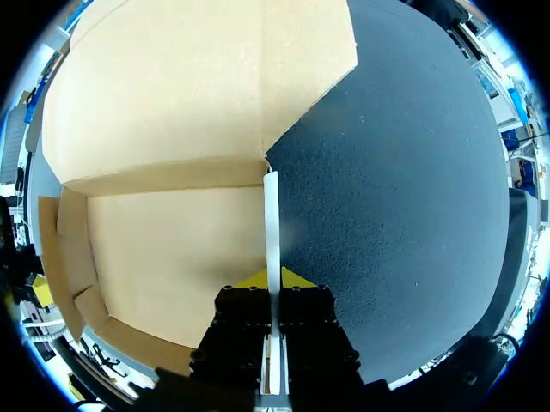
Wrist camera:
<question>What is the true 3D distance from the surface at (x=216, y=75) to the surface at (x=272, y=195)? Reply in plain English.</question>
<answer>approx 10.7 centimeters</answer>
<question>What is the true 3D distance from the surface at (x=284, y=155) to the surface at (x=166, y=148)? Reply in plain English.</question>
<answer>approx 8.2 centimeters</answer>
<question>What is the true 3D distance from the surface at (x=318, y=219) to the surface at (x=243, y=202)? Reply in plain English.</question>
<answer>approx 4.7 centimeters</answer>
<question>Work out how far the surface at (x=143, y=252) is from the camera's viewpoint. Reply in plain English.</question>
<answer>10.9 centimeters or so.</answer>
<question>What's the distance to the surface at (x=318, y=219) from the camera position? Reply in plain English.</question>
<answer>Its depth is about 10.8 centimeters.</answer>
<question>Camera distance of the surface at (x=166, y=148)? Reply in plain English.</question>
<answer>It's 10.4 centimeters away.</answer>
